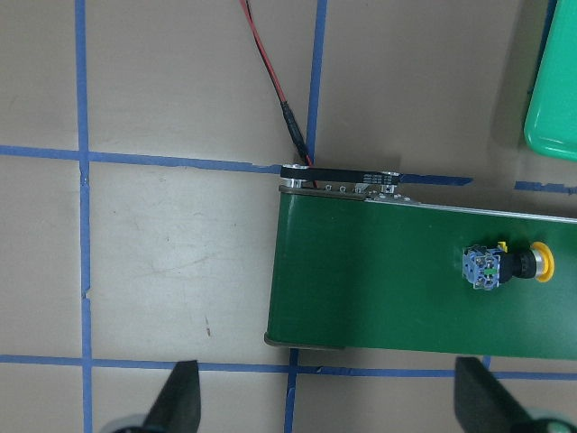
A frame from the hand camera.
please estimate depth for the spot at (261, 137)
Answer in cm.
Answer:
Roughly 44.7 centimetres.
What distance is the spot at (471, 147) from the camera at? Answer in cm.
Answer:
It's about 46.4 centimetres away.
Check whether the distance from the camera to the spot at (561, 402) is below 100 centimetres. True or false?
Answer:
true
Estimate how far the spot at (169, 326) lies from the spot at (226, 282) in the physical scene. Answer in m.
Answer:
Around 0.084 metres, point to point.
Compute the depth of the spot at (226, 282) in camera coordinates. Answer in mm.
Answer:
I'd say 476 millimetres.
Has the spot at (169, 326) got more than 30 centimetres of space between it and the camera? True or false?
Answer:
true
